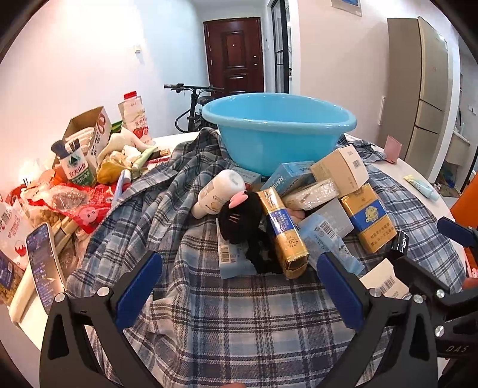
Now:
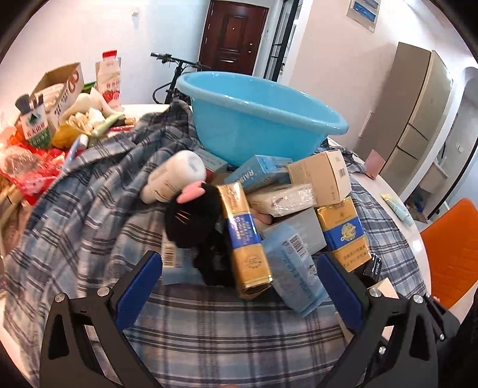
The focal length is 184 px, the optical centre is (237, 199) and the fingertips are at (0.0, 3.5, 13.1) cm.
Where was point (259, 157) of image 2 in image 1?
[285, 165]
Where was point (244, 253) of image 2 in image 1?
[284, 236]
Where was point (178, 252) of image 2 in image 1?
[232, 250]
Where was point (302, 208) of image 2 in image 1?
[327, 199]
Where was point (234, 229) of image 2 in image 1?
[274, 221]
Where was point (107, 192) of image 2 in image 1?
[163, 213]
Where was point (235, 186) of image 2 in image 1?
[270, 190]
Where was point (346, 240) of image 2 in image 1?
[371, 221]
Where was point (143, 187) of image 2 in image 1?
[193, 205]
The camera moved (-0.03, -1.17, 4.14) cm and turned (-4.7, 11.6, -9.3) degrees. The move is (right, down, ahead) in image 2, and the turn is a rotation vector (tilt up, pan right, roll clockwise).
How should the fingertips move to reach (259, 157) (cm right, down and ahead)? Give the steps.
Same point in image 1: (285, 165)
Lens distortion: small
Corrected for the turn = (285, 165) rotated by (4.7, -11.6, 9.3) degrees = (253, 156)
Shift in x = 253 - 259 = -6 px, too small to triangulate
Depth by eye ≈ 18.2 cm
Right of the camera = (x - centre x) · depth / focal length = (259 - 237) · 18.2 / 184 = 2.2 cm
Down from the camera = (y - centre y) · depth / focal length = (157 - 199) · 18.2 / 184 = -4.2 cm
From the fingertips = (right, down, depth) - fingertips = (2.2, -4.2, 18.2) - (0.0, 3.5, 13.1) = (2.2, -7.7, 5.1) cm
If I closed now, would that point be between the fingertips? no
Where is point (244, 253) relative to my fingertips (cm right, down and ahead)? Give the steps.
Same point in image 1: (284, 236)
Lens distortion: small
Corrected for the turn = (284, 236) rotated by (4.7, -11.6, 9.3) degrees = (240, 224)
Shift in y = 224 - 253 = -29 px
Pixels from centre = 224 - 199 = 25 px
Depth = (focal length · move down - pixels from centre · move ahead) / shift = (184 · (-1.17) - 25 · 4.14) / (-29) = (-215.28 - 103.5) / (-29) = -318.78 / (-29) = 11.0 cm
Right of the camera ≈ 0.4 cm
Down from the camera ≈ 3.4 cm
From the fingertips = (right, down, depth) - fingertips = (0.4, 3.4, 11.0) - (0.0, 3.5, 13.1) = (0.4, -0.1, -2.1) cm
If I closed now, would that point be between the fingertips? yes
